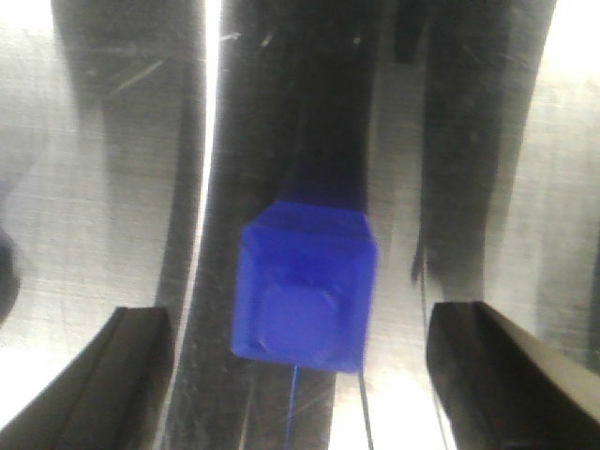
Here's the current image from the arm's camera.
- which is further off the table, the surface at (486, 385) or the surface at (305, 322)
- The surface at (486, 385) is higher.
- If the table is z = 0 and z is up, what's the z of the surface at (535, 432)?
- Its height is 0.148 meters.
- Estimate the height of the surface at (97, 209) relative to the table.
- It's 0.000 meters up.
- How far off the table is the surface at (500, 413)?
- Its height is 0.142 meters.
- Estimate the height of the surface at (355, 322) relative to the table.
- Its height is 0.077 meters.
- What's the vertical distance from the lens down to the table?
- The camera is at 0.217 meters.
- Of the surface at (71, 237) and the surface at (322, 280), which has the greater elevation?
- The surface at (322, 280) is higher.
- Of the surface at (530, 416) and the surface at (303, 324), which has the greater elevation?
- The surface at (530, 416) is higher.
